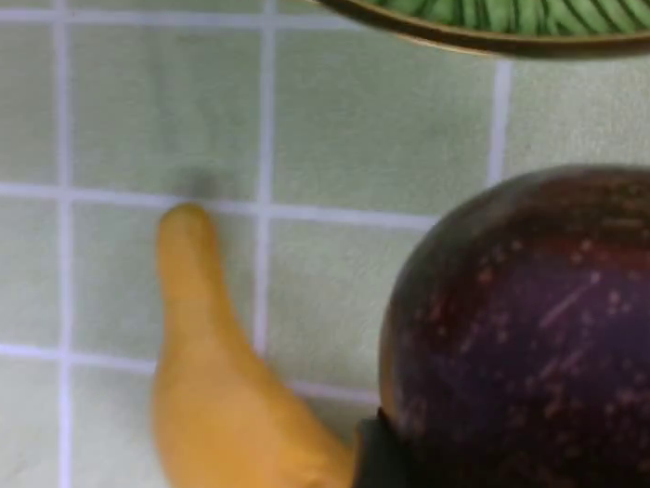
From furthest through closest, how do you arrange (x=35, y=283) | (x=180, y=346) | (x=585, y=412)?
(x=35, y=283) > (x=180, y=346) > (x=585, y=412)

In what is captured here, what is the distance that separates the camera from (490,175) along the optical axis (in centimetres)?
18.1

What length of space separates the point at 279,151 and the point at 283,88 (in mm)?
14

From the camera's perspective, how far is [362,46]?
0.603 ft

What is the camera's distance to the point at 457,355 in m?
0.10

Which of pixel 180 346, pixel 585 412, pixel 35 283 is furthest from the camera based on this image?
pixel 35 283

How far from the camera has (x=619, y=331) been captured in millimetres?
87

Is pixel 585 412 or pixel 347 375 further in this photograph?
pixel 347 375

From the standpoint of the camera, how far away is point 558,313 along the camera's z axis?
0.09 m

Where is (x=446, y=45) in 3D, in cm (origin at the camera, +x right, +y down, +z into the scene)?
(2.0, -3.3, 14.4)

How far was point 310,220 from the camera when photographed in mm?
190

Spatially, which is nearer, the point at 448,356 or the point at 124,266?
the point at 448,356

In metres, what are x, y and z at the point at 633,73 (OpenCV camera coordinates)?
(0.061, -0.034, 0.172)

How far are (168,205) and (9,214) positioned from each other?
43mm

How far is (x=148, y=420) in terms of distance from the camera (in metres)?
0.20

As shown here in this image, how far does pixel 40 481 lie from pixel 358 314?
0.10m

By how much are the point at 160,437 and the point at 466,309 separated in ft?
0.34

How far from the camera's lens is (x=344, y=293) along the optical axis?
190 millimetres

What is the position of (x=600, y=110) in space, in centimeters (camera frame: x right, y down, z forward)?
(5.5, -2.7, 17.4)

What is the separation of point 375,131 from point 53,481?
0.12 m

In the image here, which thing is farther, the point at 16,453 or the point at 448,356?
the point at 16,453

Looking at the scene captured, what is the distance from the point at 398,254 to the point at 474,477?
9.7cm

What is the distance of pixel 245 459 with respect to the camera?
16.7cm
